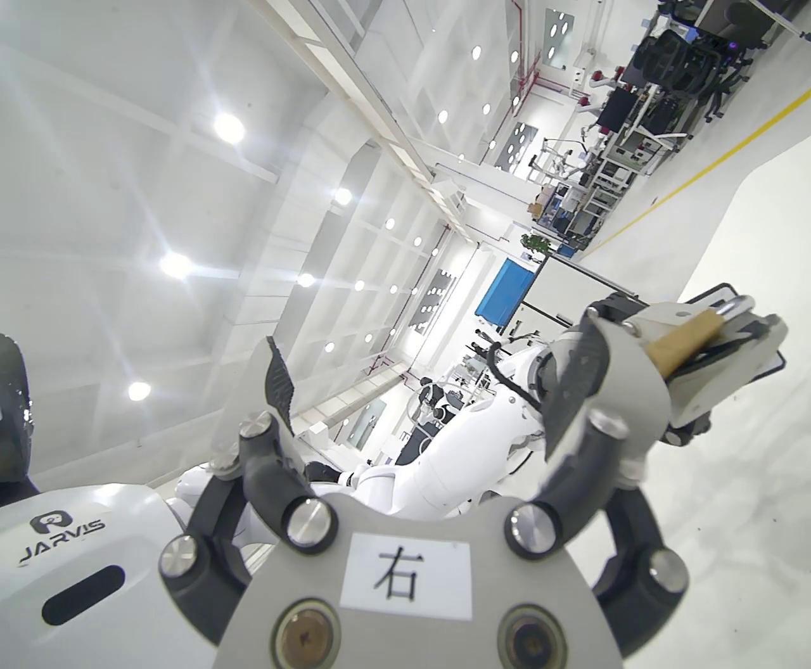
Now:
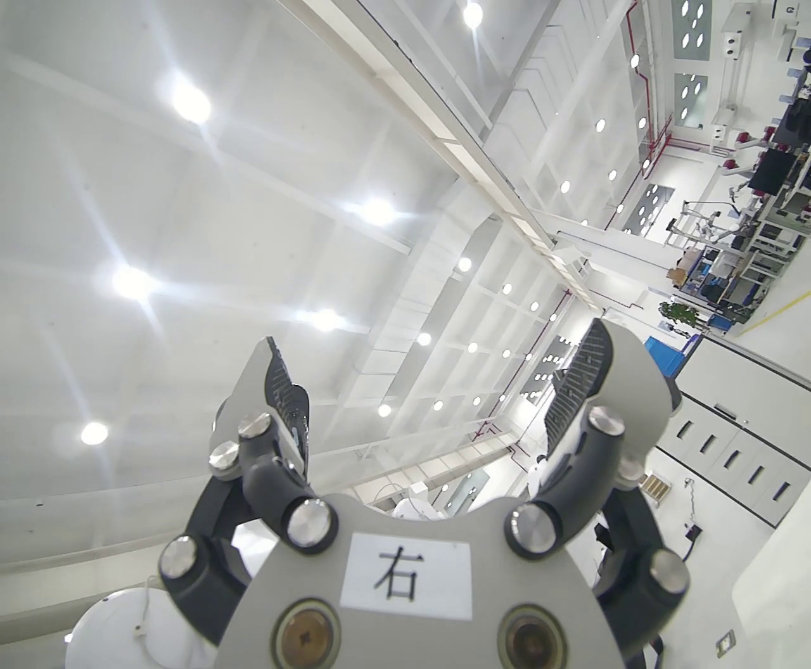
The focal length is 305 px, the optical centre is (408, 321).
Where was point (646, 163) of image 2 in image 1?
[516, 100]
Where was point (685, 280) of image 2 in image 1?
[541, 214]
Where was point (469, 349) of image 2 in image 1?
[356, 287]
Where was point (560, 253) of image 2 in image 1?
[439, 187]
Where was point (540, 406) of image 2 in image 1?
[428, 334]
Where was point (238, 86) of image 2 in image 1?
out of view
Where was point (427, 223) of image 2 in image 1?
[294, 145]
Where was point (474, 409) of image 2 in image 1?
[367, 346]
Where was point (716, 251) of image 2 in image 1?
[566, 187]
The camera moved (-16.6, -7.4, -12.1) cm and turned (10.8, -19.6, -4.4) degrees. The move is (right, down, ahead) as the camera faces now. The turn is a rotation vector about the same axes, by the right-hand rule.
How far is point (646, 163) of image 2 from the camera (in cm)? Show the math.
Same point in image 1: (516, 100)
Lens distortion: too large to triangulate
Depth by eye ≈ 686.7 cm
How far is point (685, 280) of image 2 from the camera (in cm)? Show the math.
Same point in image 1: (541, 214)
Lens distortion: too large to triangulate
Depth by eye ≈ 474.7 cm
